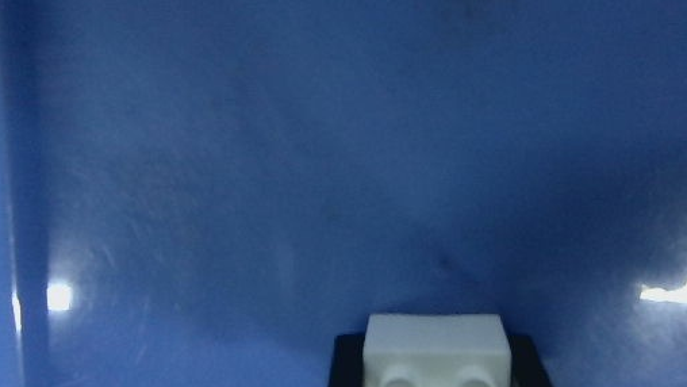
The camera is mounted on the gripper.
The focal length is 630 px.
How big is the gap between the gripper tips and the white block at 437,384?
3.0 cm

